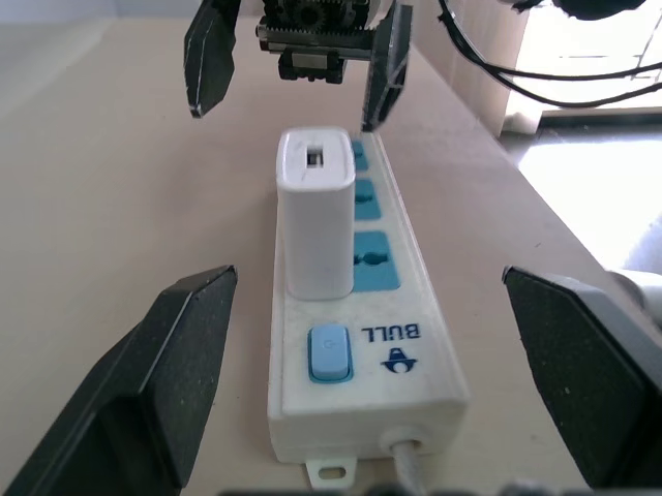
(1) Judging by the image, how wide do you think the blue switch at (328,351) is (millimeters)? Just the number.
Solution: 12
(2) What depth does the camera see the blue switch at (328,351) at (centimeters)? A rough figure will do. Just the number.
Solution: 12
